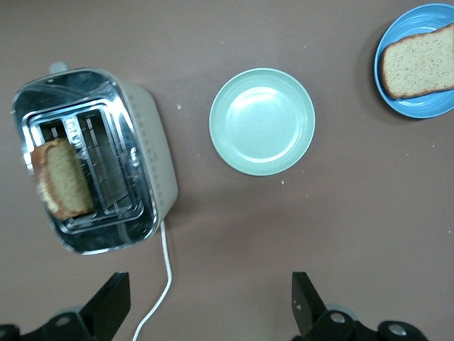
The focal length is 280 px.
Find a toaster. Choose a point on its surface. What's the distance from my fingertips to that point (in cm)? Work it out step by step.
Where the fingertips would meet: at (212, 277), depth ≈ 16.4 cm
Toaster: at (152, 163), depth ≈ 40.6 cm
Ahead = object depth - fingertip depth = 40.6 - 16.4 = 24.2 cm
Right of the fingertips ≈ -10.3 cm
Down from the fingertips ≈ -7.7 cm
Straight-line distance = √(ahead² + right² + down²) = √(24.2² + (-10.3)² + (-7.7)²) = 27.4 cm
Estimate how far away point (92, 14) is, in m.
0.500
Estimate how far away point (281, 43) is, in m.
0.512
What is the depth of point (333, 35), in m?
0.511
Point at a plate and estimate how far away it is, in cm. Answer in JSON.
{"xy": [425, 108], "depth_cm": 52.2}
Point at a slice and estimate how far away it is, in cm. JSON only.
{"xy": [415, 65], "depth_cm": 49.7}
